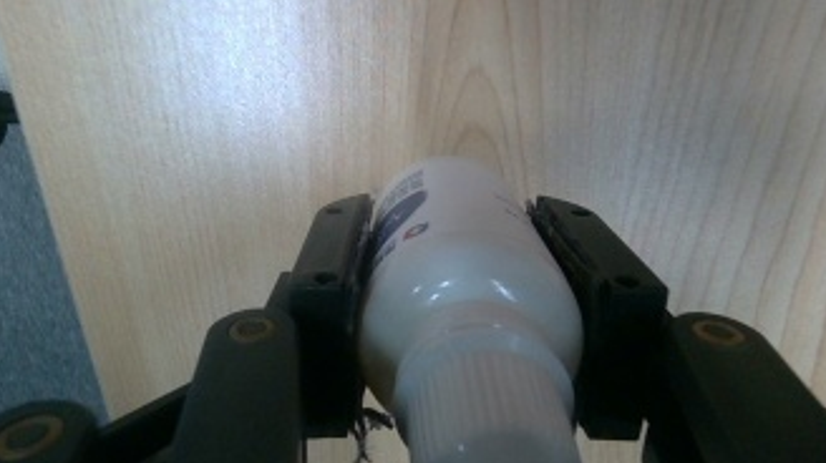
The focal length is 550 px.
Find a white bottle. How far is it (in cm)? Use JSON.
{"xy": [469, 343], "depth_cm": 6.6}
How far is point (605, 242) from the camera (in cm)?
8.8
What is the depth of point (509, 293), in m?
0.074
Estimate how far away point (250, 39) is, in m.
0.140
